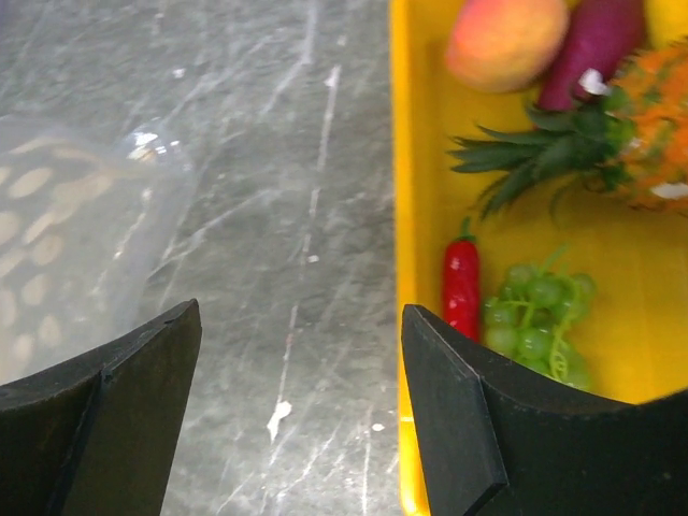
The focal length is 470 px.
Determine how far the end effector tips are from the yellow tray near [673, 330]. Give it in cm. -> 27.0
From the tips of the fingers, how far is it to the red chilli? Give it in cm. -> 20.1
